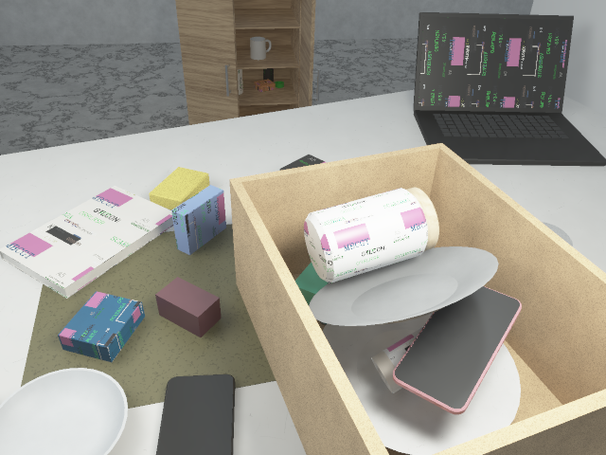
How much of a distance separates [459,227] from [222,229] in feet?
1.18

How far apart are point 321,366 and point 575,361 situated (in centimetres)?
30.4

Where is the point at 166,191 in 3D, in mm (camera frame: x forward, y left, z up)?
(859, 224, 58)

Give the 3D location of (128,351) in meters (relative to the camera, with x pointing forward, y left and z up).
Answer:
(0.632, 0.210, -0.149)

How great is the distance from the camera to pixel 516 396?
1.856 ft

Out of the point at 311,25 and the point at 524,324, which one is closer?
the point at 524,324

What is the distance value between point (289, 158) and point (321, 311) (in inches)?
20.48

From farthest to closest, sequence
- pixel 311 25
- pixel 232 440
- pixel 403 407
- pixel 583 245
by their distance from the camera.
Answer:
pixel 311 25 → pixel 583 245 → pixel 403 407 → pixel 232 440

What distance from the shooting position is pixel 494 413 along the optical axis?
0.55 metres

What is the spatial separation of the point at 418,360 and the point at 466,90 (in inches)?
32.78

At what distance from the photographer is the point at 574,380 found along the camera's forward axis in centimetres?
55.9

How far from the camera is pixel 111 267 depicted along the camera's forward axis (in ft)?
2.46

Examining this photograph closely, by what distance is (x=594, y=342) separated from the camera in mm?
524

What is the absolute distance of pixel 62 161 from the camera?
99.1cm

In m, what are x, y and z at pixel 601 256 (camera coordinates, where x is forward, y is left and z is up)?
(0.803, -0.457, -0.044)

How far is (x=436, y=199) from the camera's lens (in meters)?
0.74

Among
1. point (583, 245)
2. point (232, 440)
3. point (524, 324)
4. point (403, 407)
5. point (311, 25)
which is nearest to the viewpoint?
point (232, 440)

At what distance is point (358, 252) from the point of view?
57.3 cm

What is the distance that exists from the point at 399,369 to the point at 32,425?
0.38 metres

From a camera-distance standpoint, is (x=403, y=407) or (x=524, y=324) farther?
(x=524, y=324)

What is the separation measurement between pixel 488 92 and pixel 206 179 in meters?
0.69

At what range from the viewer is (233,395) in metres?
0.58

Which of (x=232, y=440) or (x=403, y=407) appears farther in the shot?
(x=403, y=407)
